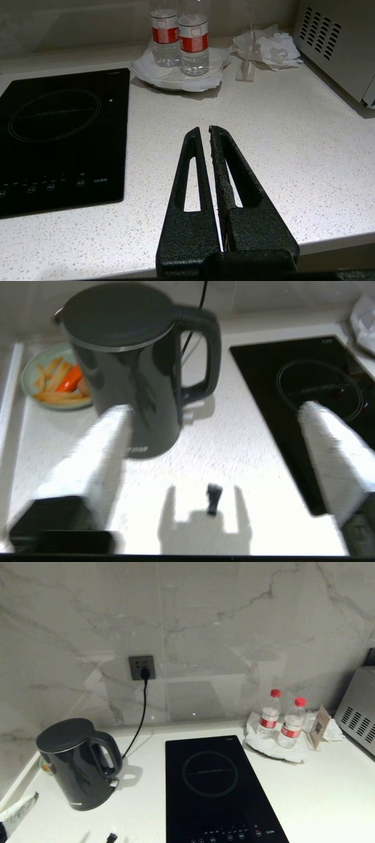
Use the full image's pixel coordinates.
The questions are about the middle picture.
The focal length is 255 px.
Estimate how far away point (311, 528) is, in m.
0.397
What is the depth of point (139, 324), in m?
0.275
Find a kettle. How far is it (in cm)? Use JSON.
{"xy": [127, 370], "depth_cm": 28.7}
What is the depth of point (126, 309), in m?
0.290
